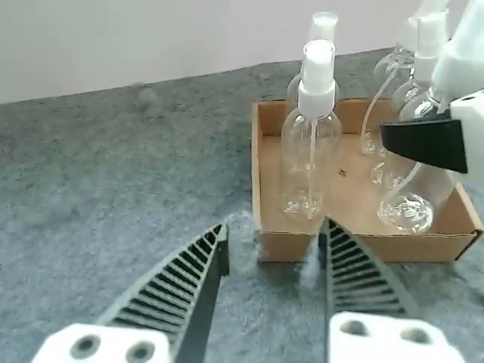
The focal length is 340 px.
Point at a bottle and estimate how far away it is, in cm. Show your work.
Pixel: (311, 128)
Edges: (284, 123), (340, 135)
Size in the image = sqrt((340 - 284)^2 + (135 - 123)^2) = 57 px
Physical size: about 3.9 cm
Depth = focal length * physical size / size in the image = 340 * 3.9 / 57 = 23.3 cm
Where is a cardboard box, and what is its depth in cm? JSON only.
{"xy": [284, 237], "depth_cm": 23.6}
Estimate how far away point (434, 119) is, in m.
0.159
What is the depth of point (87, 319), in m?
0.239
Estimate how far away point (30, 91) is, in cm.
41.6
